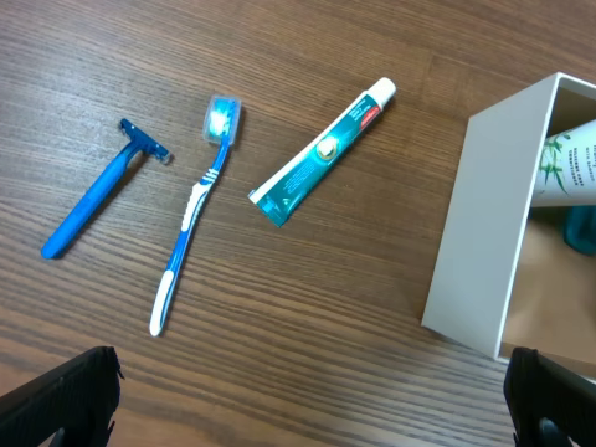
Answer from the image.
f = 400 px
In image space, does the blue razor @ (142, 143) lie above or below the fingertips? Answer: above
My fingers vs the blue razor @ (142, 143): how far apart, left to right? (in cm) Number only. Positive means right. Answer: -12
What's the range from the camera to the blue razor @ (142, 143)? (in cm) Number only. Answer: 29
